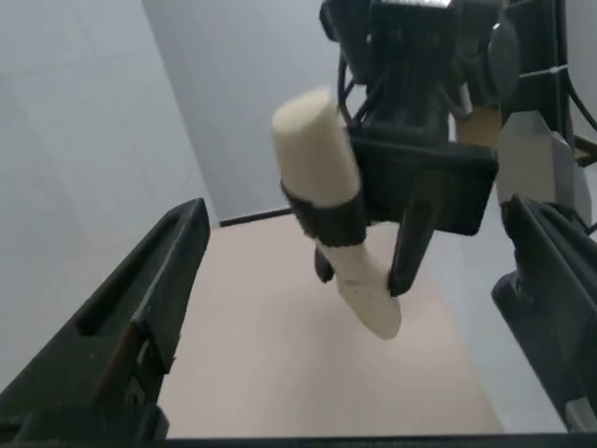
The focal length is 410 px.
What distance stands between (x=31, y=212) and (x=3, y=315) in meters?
0.178

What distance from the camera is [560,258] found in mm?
96

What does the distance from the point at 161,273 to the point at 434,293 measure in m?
0.556

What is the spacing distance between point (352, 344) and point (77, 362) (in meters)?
0.504

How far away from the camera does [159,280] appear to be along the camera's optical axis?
96 mm

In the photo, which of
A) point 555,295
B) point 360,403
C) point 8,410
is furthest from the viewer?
point 360,403

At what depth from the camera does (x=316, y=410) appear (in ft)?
1.505

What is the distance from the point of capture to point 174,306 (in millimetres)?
104

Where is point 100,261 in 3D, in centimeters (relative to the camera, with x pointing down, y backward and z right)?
(7.8, -85.9, -40.5)

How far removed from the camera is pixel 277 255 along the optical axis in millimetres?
825

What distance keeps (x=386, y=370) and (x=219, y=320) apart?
0.295 meters

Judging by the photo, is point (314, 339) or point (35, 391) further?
point (314, 339)

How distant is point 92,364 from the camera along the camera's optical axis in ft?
0.244

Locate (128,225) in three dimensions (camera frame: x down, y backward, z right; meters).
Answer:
(0.005, -0.997, -0.403)

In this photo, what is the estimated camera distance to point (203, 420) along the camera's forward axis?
0.483 meters

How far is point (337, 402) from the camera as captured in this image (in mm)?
461

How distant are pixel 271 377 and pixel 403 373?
0.167m

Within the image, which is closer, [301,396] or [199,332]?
[301,396]

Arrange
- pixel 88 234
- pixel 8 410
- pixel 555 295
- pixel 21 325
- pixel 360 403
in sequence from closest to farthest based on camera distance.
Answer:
1. pixel 8 410
2. pixel 555 295
3. pixel 360 403
4. pixel 21 325
5. pixel 88 234

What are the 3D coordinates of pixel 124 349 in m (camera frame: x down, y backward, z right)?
(0.024, -0.080, -0.033)

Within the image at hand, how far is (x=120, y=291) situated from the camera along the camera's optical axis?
92mm

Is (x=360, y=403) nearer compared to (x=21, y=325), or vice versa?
(x=360, y=403)

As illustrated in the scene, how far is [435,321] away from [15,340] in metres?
0.604
